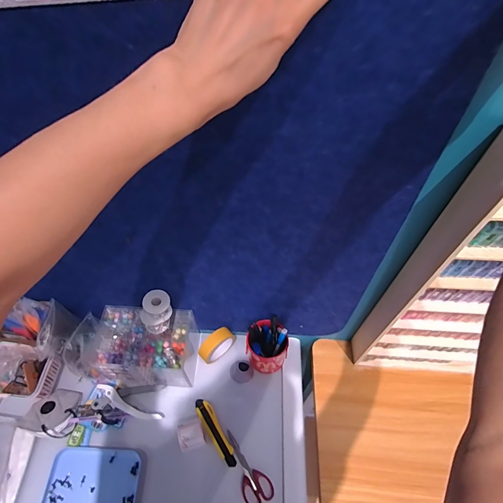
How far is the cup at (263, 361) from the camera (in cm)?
76.2
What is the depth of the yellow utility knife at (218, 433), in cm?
72.1
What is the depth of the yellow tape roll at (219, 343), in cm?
79.3
